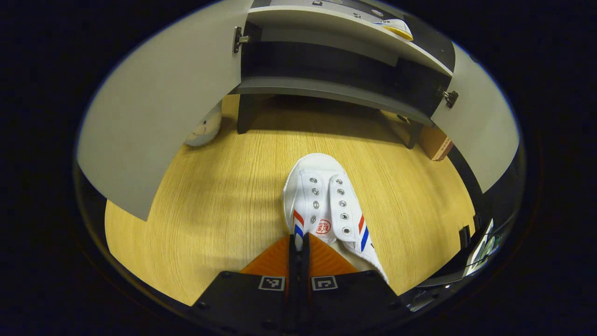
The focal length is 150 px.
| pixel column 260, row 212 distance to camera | 0.200m |
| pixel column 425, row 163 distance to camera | 0.324m |
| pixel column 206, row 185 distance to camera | 0.212m |
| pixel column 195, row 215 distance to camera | 0.178m |
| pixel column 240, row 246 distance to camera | 0.163m |
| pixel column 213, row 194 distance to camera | 0.204m |
